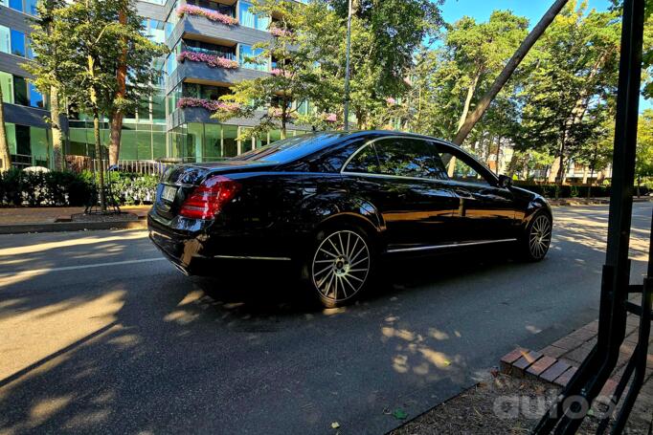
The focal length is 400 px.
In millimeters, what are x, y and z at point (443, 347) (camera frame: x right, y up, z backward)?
(925, -1027, -3127)

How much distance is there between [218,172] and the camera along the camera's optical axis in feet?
11.0

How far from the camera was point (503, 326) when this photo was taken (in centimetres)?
356

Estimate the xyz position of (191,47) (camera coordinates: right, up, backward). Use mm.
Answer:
(-9154, 11515, -26797)

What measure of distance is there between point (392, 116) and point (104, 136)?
74.3ft

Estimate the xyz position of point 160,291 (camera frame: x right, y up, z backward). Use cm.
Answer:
(-176, -78, -421)

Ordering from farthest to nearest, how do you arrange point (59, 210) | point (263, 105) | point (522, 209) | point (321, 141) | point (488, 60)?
1. point (488, 60)
2. point (263, 105)
3. point (59, 210)
4. point (522, 209)
5. point (321, 141)

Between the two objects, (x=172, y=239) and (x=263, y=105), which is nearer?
(x=172, y=239)

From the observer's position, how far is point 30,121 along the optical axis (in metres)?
27.8

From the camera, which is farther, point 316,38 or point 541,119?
point 541,119

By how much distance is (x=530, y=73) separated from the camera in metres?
28.7

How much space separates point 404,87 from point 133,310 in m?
24.9

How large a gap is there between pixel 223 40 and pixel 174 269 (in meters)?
26.1

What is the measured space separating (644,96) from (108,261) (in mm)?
8371

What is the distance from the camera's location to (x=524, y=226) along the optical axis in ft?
18.5

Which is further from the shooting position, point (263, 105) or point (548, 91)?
point (548, 91)

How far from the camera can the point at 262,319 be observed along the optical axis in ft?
11.6

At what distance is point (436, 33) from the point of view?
24797 millimetres

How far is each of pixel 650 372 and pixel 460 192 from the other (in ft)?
8.45

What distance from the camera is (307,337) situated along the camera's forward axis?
3223 mm

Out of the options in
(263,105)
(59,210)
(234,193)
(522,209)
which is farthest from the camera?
(263,105)

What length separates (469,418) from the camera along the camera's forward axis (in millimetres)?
2205

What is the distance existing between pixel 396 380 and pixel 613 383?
1277mm
